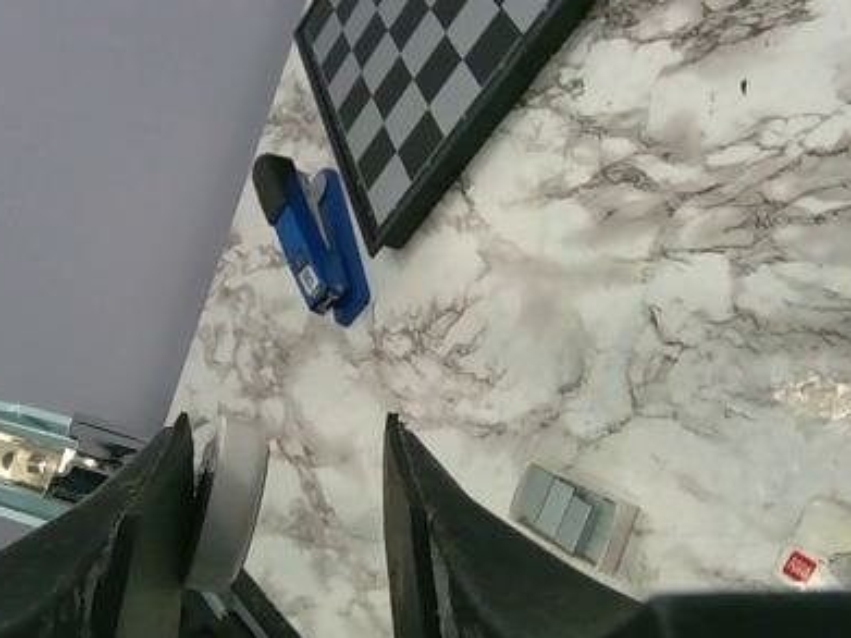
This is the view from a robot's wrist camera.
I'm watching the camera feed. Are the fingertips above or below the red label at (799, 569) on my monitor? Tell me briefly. In the shot, the fingertips are above the red label at (799, 569).
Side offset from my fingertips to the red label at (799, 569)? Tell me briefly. I'd say 15.9 cm right.
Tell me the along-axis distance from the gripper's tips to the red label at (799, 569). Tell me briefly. 3.5 cm more.
